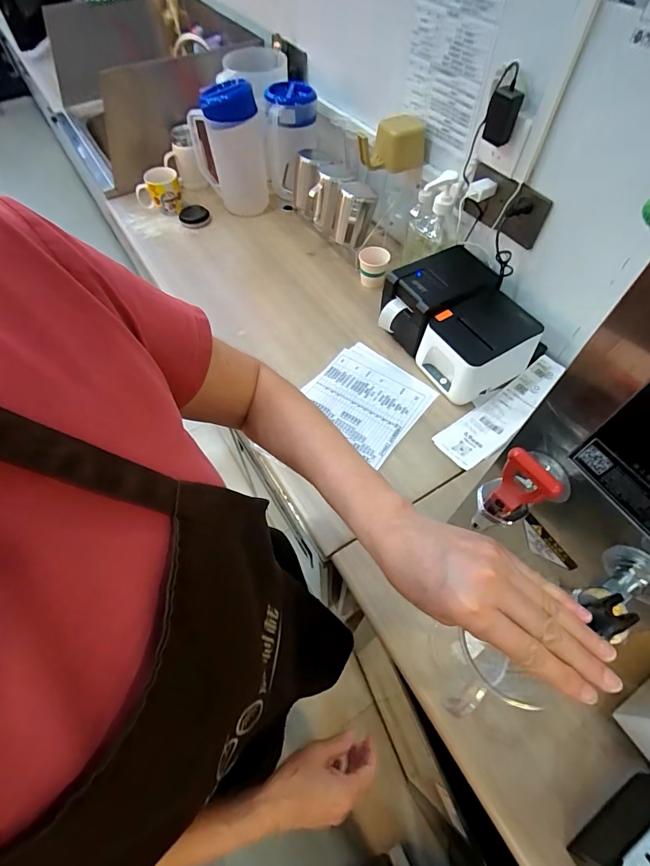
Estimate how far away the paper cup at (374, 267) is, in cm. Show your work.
Edge pixels: (374, 246), (374, 288)
Real span ≈ 9.9 cm
Span in the image = 288 - 246 = 42 px
Focal length ≈ 400 px
Distance from the camera = focal length * real span / span in the image = 400 * 9.9 / 42 = 94.3 cm
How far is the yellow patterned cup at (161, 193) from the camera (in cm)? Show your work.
Edge pixels: (165, 166), (165, 214)
Real span ≈ 13.2 cm
Span in the image = 214 - 166 = 48 px
Distance from the camera = focal length * real span / span in the image = 400 * 13.2 / 48 = 110.0 cm
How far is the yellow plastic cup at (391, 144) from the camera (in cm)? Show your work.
Edge pixels: (357, 140), (426, 140)
Real span ≈ 14.3 cm
Span in the image = 426 - 357 = 69 px
Distance from the camera = focal length * real span / span in the image = 400 * 14.3 / 69 = 82.9 cm
